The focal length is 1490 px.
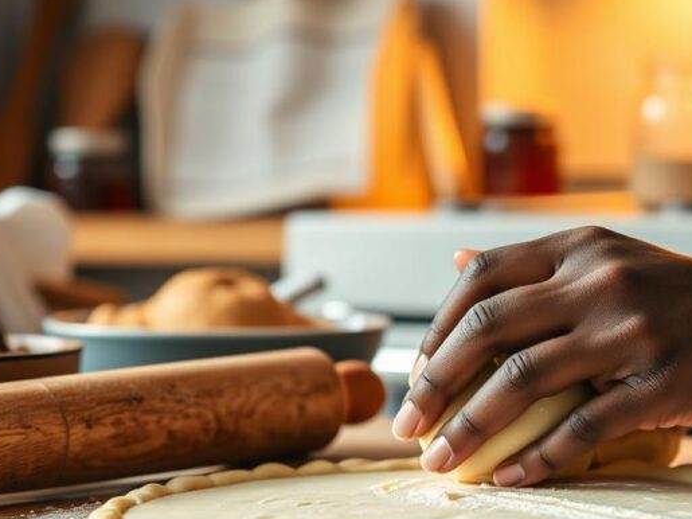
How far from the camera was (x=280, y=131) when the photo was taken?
2613 mm

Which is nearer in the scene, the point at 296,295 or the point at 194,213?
the point at 296,295

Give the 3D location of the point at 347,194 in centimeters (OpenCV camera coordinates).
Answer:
(0, -11, 251)

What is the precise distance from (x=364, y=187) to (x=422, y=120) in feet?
0.56

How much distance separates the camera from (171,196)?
8.88 ft

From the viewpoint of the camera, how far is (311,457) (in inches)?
39.7

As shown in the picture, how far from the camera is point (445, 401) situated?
2.65 ft

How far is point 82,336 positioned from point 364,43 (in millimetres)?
1559

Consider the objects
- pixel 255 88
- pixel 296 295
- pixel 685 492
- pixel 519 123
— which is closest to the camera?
pixel 685 492

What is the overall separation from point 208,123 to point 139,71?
27 centimetres

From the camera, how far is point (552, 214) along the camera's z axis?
6.77 feet

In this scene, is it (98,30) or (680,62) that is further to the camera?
(98,30)

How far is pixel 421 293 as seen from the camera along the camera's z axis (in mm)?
2110

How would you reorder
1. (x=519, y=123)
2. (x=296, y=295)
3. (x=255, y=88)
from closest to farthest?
(x=296, y=295)
(x=519, y=123)
(x=255, y=88)

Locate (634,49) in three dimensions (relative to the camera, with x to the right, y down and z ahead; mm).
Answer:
(496, -361, 2546)

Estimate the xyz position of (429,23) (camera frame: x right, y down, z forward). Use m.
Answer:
(0.15, -0.41, 2.60)

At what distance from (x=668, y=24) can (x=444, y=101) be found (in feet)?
1.31

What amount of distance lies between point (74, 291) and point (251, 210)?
114cm

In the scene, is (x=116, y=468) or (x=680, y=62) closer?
(x=116, y=468)

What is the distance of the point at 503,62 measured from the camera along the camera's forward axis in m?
2.56

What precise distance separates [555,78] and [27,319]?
4.85 ft

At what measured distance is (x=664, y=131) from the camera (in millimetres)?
2241

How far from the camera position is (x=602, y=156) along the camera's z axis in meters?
2.58
